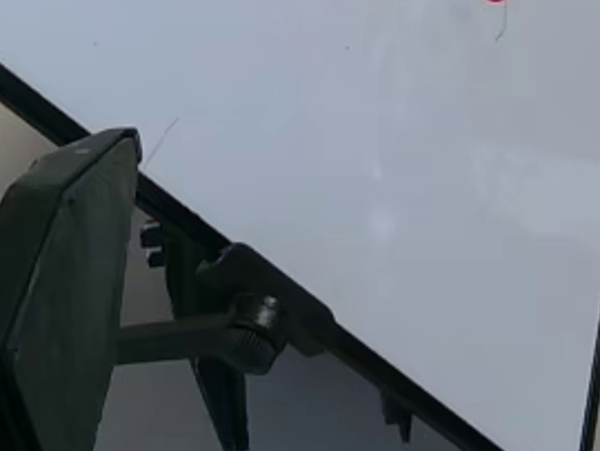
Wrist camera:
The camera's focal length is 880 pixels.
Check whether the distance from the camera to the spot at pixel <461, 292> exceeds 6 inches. yes
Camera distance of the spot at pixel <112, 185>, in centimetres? ~11.1 centimetres
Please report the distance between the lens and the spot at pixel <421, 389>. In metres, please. ~0.209 metres
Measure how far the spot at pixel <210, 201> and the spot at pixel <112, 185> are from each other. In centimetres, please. ~7.8 centimetres
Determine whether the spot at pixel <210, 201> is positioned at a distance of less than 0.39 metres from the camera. yes
